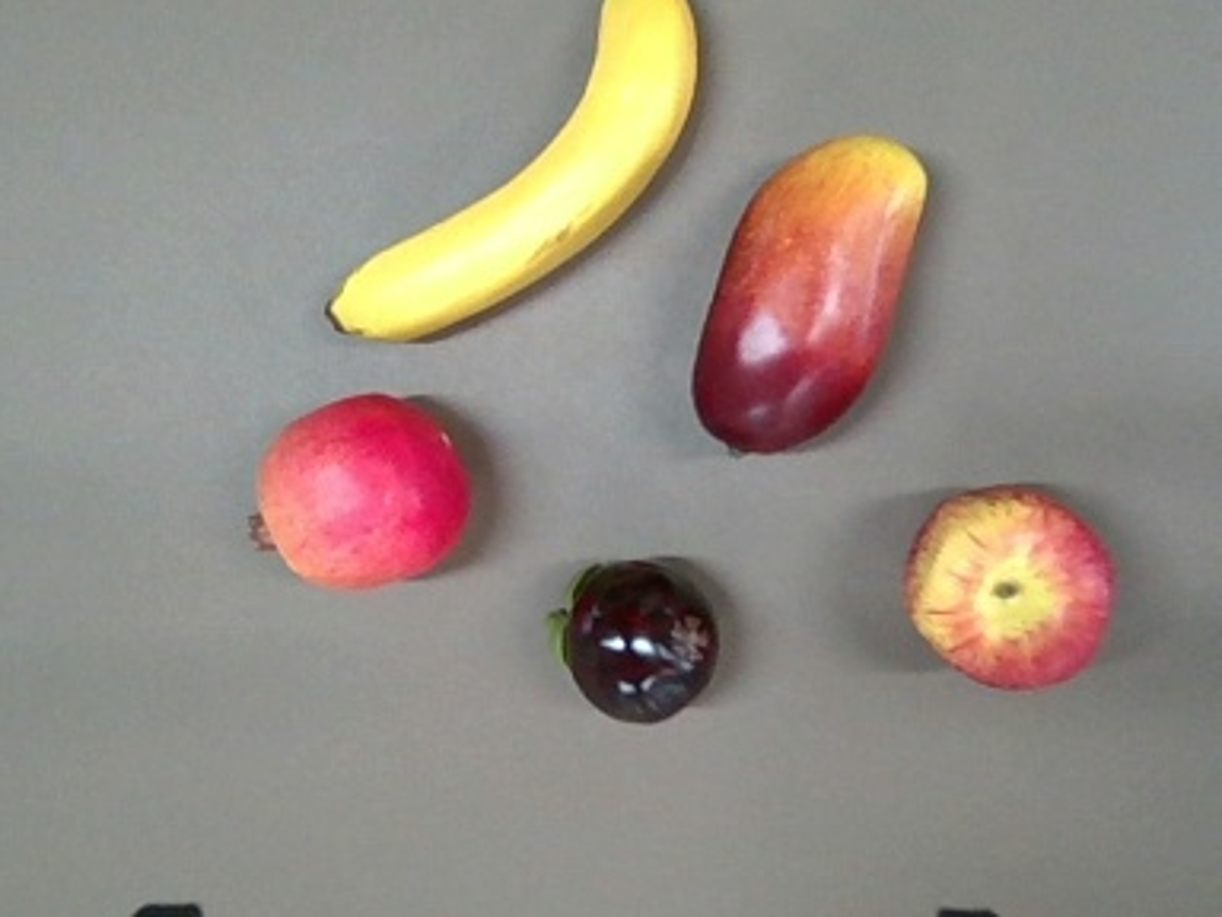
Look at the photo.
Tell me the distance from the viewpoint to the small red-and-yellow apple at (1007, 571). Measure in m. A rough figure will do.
Close to 0.42 meters.
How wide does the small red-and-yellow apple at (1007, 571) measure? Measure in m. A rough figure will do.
About 0.07 meters, judging by the image.
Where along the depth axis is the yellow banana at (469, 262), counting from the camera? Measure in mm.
465 millimeters, roughly.
